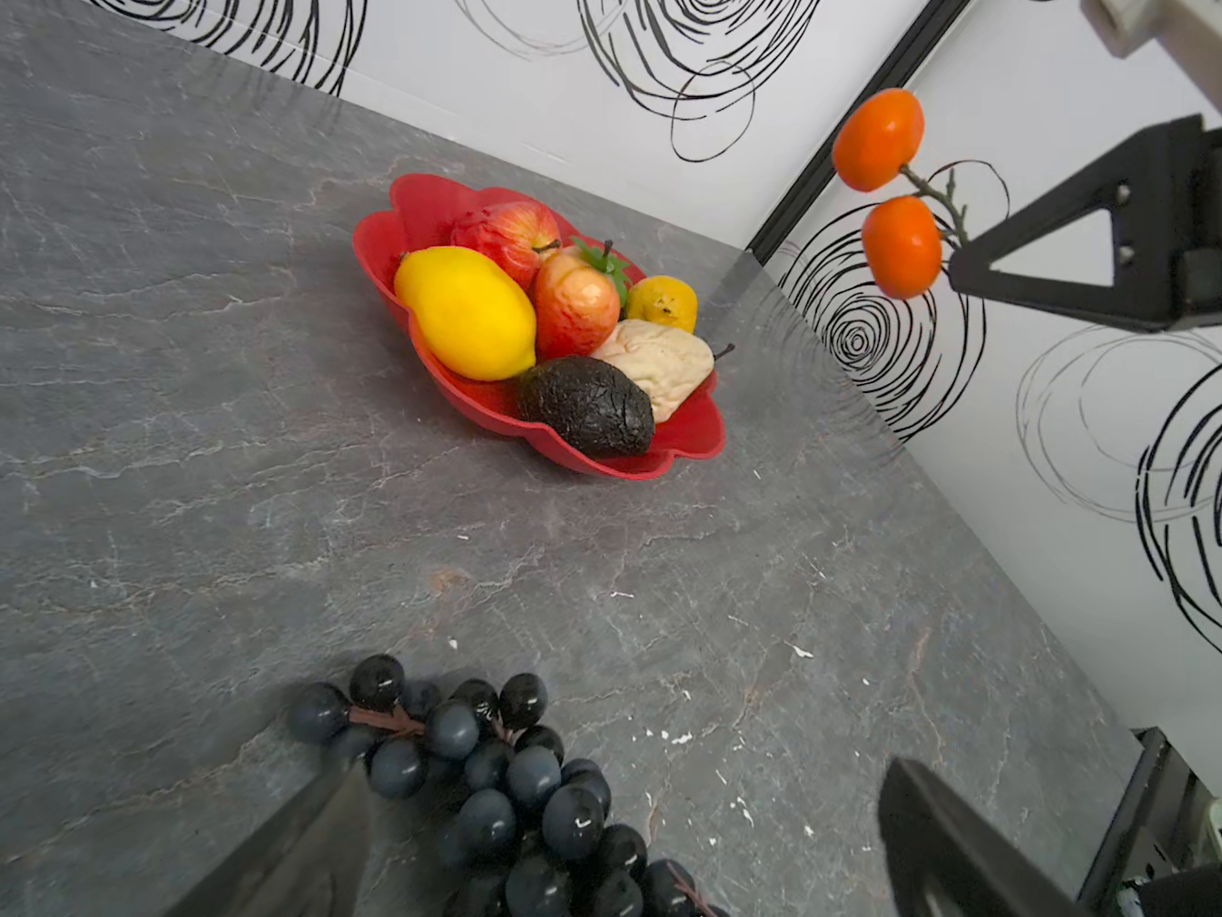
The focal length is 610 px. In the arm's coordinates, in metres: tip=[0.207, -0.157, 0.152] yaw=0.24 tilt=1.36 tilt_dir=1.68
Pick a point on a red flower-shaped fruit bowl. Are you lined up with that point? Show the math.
Red flower-shaped fruit bowl: at (423, 205)
Going straight down, the gripper lands: below the image
Offset right in the image ≈ -0.083 m
Offset up in the image ≈ 0.350 m
Image right, in the arm's axes = (cos(yaw), sin(yaw)) = (cos(0.24), sin(0.24)) = (0.971, 0.238)
Image up, in the arm's axes = (-sin(yaw), cos(yaw)) = (-0.238, 0.971)
Move = offset right · image right + offset up · image up = -0.083 · (0.971, 0.238) + 0.350 · (-0.238, 0.971) = (-0.164, 0.320) m
Target = tip + move = (0.207, -0.157) + (-0.164, 0.320) = (0.043, 0.163) m
Length of the move = √((-0.164)² + 0.320²) = 0.360 m
Lined up (within 0.02 m)? 0.360 ≥ 0.02, so no
